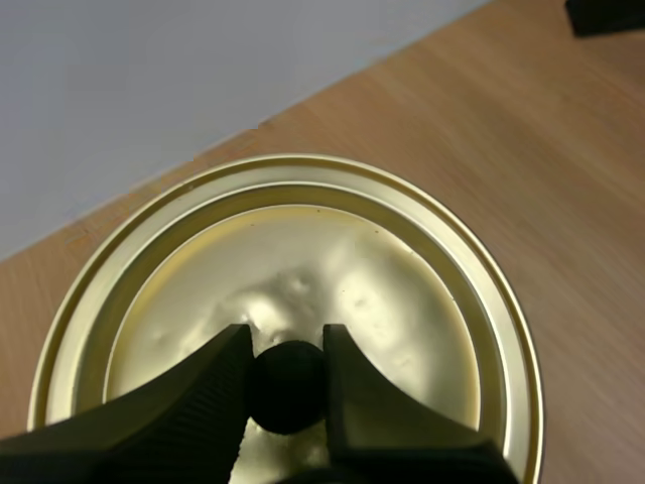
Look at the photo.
**Taking depth into account, what's the distance between the surface at (454, 192) and the surface at (389, 125), in meters?**
0.101

**Distance of the surface at (545, 365) from camera < 0.5m? True or false?**
True.

**So how far away from us is the surface at (454, 192) in this picture, in meters?**
0.366

**Need depth of the surface at (389, 125) from the camera. Measure in meters.**
0.407

**From the camera's viewpoint, is the surface at (567, 62) closer in than the surface at (62, 217)? True or false?**
False.

**What distance is the surface at (248, 58) from the camera at, in meters?**
0.354

**How much distance separates the camera from the surface at (25, 246), in meters?**
0.366

